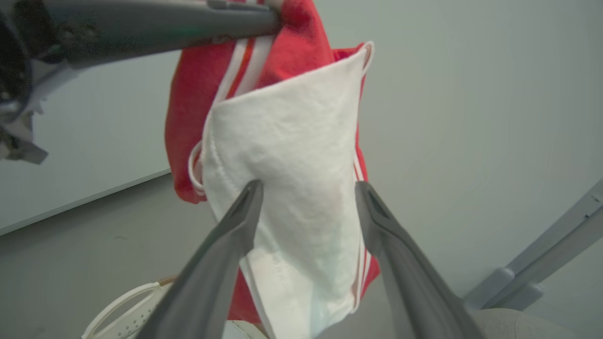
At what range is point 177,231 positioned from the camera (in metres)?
0.710

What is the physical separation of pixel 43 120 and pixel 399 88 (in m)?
0.758

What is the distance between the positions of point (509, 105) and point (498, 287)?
0.436 m

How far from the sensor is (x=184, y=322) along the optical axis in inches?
2.19

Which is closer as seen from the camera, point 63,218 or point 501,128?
point 501,128

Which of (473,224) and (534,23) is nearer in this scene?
(534,23)

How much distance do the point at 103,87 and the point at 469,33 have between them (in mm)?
770

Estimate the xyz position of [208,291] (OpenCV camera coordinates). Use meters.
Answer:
(-0.026, 0.029, 0.064)

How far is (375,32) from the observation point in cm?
51.4

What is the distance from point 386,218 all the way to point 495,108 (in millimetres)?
544

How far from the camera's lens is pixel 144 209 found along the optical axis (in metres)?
0.747

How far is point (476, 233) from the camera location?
1.824ft

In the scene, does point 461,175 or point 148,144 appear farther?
point 148,144

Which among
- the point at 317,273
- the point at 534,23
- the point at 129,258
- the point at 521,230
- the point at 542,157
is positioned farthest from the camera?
the point at 129,258

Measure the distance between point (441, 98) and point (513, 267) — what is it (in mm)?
440

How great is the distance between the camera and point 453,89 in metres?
0.481

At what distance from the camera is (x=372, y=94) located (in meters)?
0.571

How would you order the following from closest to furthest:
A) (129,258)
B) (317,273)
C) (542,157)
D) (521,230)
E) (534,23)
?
(317,273) < (534,23) < (542,157) < (521,230) < (129,258)

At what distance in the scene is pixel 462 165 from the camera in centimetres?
52.3

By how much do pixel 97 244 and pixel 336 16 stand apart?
0.850 metres

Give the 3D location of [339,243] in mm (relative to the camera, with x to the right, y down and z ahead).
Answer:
(21, 33, 135)

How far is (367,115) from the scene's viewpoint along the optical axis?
1.958ft

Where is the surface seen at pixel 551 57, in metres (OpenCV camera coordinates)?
(0.440, -0.227, 0.381)
